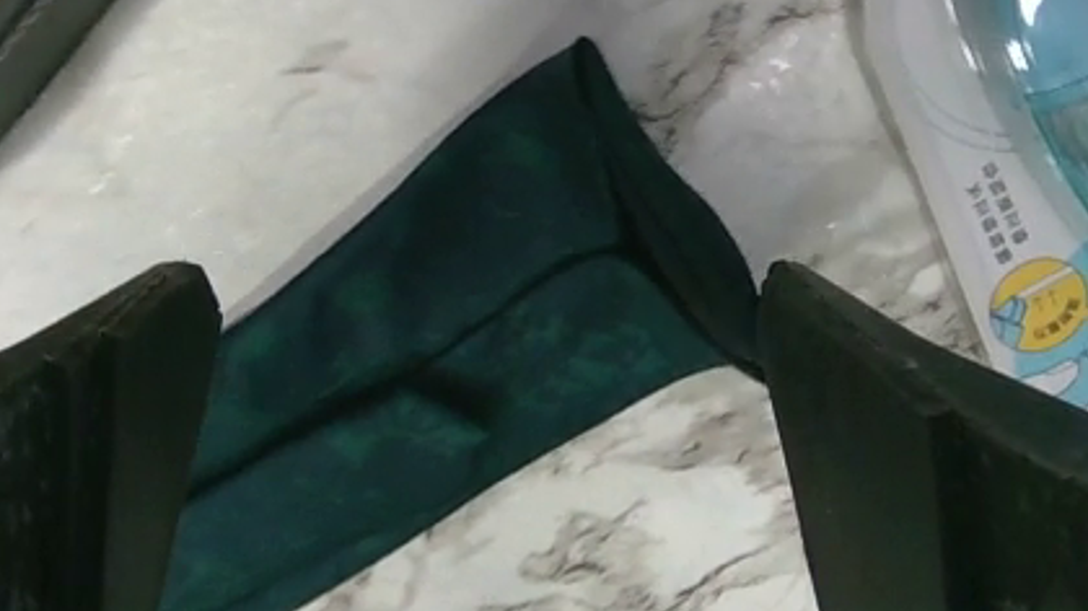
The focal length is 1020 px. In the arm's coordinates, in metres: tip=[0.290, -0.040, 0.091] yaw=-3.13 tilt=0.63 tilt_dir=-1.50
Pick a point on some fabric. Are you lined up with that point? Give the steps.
Fabric: pixel (545, 278)
Spot straight below the gripper: (512, 163)
Error right in the image ~ 0.007 m
Error up in the image ~ -0.027 m
Image right, in the arm's axes = (cos(yaw), sin(yaw)) = (cos(-3.13), sin(-3.13)) = (-1.000, -0.012)
Image up, in the arm's axes = (-sin(yaw), cos(yaw)) = (0.012, -1.000)
Move = error right * image right + error up * image up = 0.007 * (-1.000, -0.012) + (-0.027) * (0.012, -1.000) = (-0.007, 0.027) m
Target = tip + move = (0.290, -0.040) + (-0.007, 0.027) = (0.283, -0.013) m
Distance to move = sqrt((-0.007)**2 + 0.027**2) = 0.028 m
Lined up (within 0.02 m)? 0.028 >= 0.02, so no
